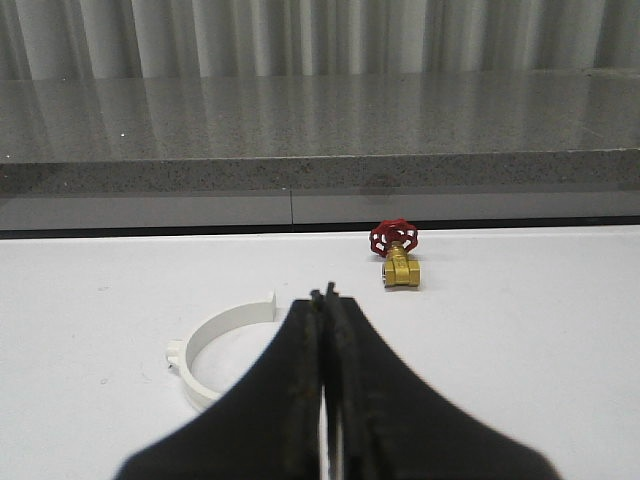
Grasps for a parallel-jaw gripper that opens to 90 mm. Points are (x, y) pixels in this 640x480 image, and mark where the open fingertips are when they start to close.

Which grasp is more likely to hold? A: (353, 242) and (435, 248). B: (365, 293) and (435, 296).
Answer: A

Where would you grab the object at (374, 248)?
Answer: [[361, 247], [426, 249]]

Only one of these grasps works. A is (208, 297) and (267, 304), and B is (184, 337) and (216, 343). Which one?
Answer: B

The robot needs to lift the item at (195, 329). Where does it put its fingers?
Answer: [[182, 334], [232, 336]]

